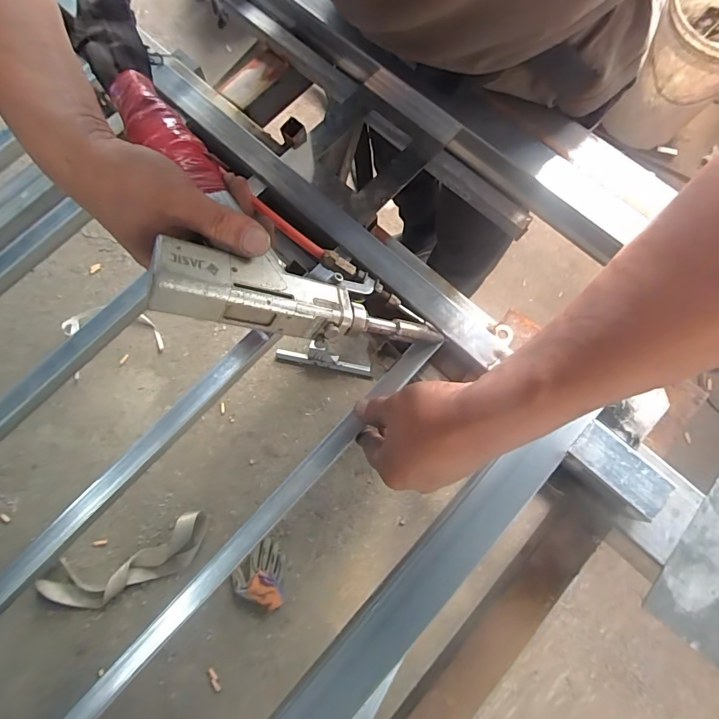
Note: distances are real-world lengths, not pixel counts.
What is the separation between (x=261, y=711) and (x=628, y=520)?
1028 millimetres

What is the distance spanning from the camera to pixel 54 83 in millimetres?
252

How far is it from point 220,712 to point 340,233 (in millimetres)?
1157

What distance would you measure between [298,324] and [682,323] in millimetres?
218

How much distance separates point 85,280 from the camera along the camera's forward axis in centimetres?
122.4

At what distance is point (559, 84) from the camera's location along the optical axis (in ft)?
1.25

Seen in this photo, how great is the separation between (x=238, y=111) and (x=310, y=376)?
776 mm

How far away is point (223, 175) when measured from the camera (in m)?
0.31

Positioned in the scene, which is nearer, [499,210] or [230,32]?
[499,210]

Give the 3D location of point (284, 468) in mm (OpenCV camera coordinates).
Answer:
(-206, 298, 1129)

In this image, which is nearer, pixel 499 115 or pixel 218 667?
pixel 499 115

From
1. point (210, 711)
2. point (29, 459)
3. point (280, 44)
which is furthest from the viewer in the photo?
point (29, 459)

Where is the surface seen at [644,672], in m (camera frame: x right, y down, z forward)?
(0.691, 0.760, 0.999)

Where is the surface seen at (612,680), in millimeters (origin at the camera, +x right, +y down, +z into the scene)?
(615, 783, 1002)

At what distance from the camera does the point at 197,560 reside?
3.376ft

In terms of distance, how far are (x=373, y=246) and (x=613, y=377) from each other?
25.0 cm

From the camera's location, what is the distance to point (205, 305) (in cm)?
25.7

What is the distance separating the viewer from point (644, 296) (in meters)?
0.20

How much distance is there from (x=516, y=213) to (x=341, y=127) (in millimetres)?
207

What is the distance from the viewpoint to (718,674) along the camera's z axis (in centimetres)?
98.8

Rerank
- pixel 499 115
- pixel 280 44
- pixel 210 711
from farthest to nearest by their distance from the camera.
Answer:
pixel 210 711
pixel 280 44
pixel 499 115

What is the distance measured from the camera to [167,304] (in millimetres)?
246

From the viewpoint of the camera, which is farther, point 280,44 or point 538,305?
point 538,305
